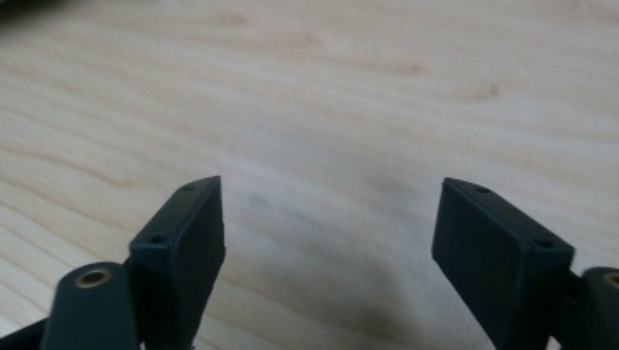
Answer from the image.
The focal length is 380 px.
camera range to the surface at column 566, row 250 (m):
0.07
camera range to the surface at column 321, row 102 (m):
0.16
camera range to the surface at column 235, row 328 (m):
0.12
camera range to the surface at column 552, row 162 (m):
0.15
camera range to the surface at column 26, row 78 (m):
0.17
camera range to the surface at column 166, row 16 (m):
0.19
